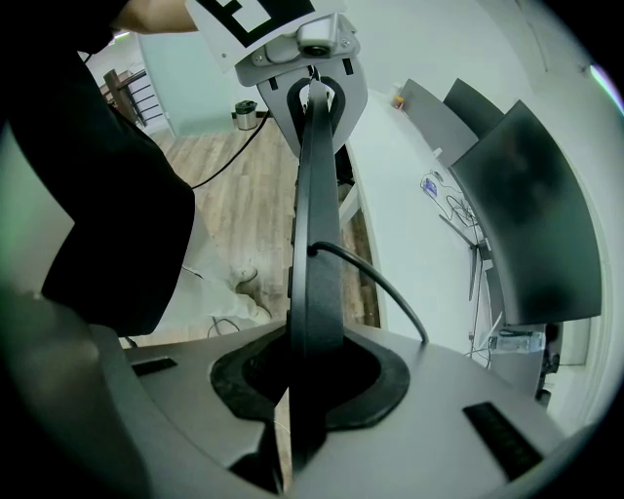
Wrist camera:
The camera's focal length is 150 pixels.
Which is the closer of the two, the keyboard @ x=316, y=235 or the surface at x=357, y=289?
keyboard @ x=316, y=235

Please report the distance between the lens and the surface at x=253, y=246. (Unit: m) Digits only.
1.06

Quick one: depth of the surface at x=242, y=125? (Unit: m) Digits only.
1.38

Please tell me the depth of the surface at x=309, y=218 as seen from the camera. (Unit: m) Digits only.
0.09

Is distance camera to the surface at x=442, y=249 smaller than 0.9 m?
yep

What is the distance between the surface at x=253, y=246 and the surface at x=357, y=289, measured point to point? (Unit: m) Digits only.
0.87

